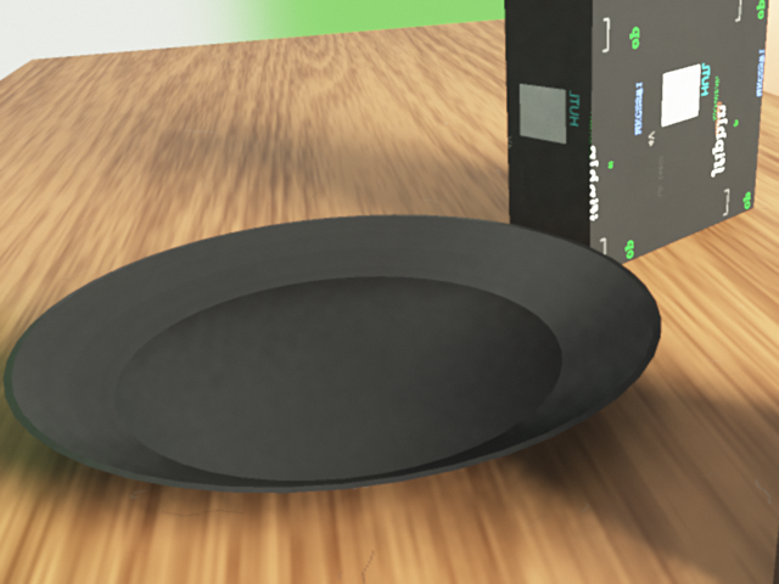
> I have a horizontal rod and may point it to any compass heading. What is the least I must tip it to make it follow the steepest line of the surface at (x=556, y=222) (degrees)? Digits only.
90
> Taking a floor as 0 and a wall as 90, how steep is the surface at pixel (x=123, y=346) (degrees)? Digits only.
30
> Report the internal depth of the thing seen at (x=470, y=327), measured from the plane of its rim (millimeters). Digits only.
17
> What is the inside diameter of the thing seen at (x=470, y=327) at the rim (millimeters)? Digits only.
207
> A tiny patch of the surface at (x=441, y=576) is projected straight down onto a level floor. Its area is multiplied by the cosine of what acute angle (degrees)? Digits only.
0
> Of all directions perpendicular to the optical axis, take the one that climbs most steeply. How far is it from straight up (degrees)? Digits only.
22
